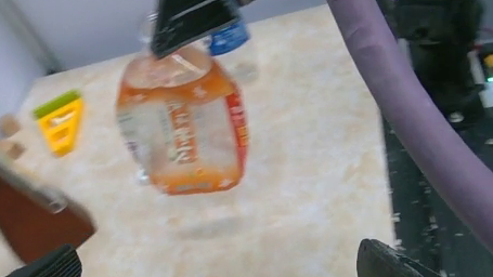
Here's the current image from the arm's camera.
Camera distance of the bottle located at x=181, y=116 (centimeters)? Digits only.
43.3

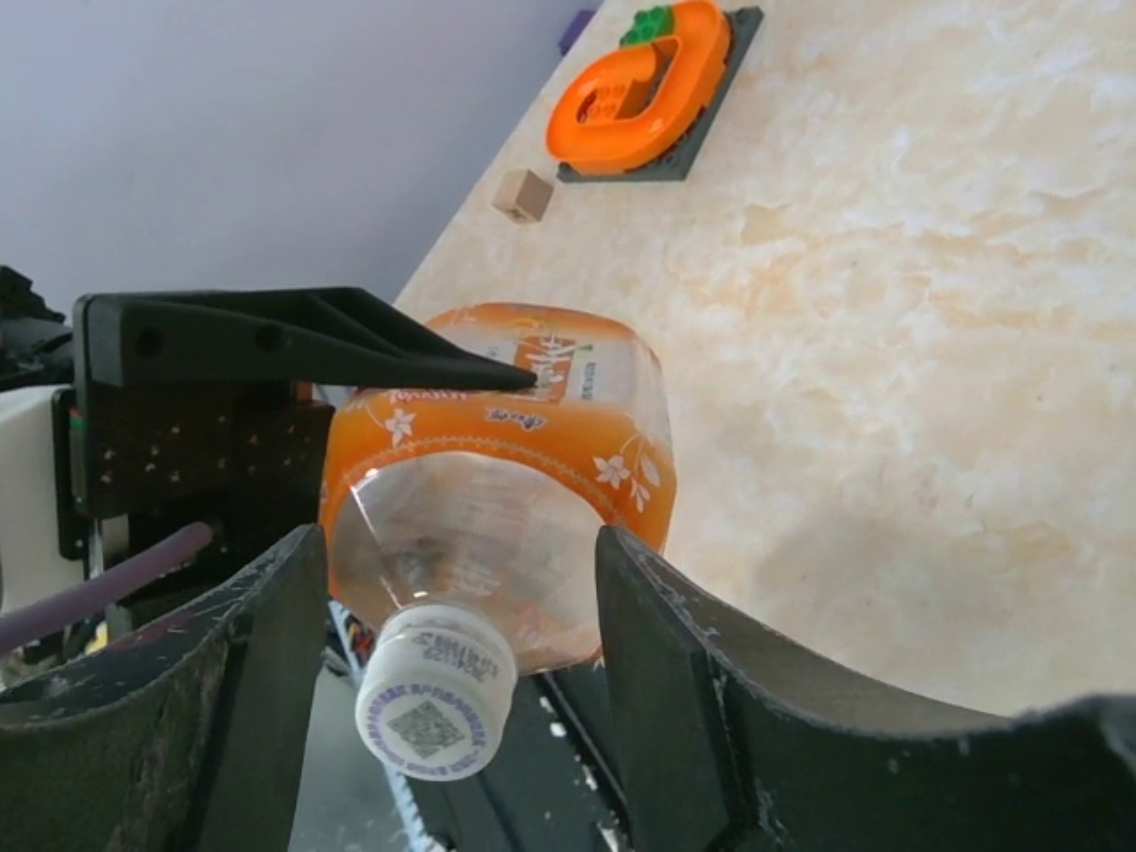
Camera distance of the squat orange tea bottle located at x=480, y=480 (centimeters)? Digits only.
18.8

